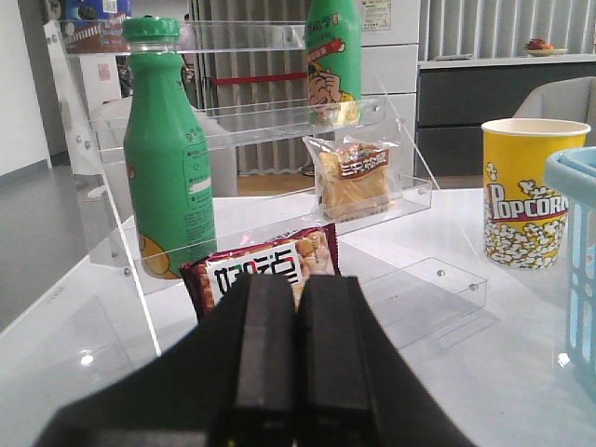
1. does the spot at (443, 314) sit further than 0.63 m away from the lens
Nope.
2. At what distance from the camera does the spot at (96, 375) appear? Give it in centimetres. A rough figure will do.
43 cm.
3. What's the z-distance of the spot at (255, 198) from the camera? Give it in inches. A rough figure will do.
37 in.
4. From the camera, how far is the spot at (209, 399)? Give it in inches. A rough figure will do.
3 in.
